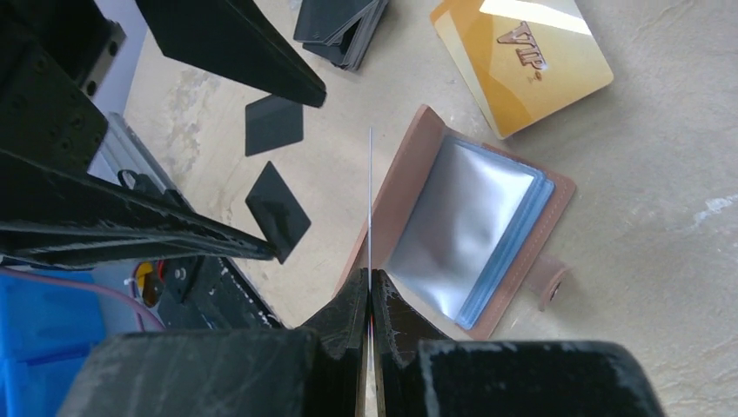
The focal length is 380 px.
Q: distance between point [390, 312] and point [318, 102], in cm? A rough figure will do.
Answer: 11 centimetres.
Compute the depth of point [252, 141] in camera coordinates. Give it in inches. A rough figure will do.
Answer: 15 inches.
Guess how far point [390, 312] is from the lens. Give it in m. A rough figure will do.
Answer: 0.10 metres.
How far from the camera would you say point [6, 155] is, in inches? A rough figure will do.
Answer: 3 inches.
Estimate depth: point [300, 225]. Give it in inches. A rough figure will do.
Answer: 13 inches.
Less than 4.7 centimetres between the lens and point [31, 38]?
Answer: No.
